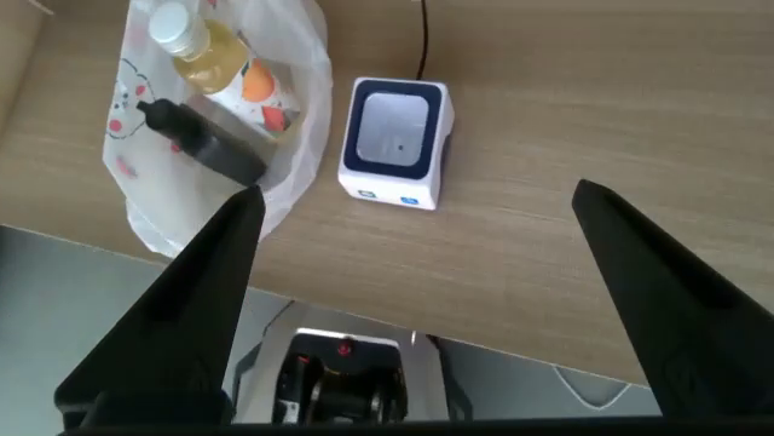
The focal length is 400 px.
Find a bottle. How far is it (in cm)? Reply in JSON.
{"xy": [215, 62], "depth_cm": 35.6}
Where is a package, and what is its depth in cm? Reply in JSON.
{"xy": [175, 191], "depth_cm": 45.5}
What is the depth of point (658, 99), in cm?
38.2
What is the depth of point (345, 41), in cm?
47.2
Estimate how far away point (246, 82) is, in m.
0.382
